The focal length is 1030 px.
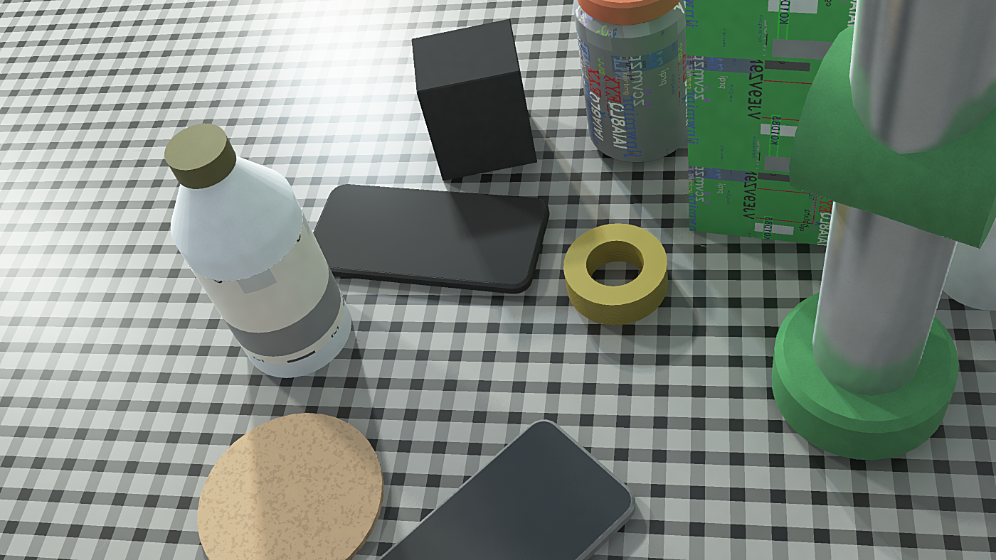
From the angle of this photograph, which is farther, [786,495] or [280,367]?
[280,367]

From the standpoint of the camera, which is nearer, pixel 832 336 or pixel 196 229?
pixel 832 336

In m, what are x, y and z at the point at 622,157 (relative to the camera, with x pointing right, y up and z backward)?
(0.077, 0.075, -0.630)

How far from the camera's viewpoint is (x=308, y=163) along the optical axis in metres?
0.684

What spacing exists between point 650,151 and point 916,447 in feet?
0.760

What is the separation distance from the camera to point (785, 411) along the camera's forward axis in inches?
19.97

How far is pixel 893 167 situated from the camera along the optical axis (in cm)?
35.6

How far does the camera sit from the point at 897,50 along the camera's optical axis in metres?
0.316

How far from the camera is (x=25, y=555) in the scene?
21.24 inches

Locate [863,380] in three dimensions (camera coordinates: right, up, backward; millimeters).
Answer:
(168, -46, -471)

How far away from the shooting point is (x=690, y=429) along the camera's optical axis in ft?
1.714

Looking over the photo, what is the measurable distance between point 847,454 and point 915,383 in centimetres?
4.7

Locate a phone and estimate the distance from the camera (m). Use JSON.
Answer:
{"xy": [432, 237], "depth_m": 0.616}

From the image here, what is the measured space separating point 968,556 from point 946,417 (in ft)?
0.234

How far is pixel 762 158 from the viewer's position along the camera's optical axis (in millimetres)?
535

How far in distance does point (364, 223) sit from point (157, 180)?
166 mm

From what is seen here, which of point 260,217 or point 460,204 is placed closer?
point 260,217

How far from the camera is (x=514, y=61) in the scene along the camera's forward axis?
0.596m
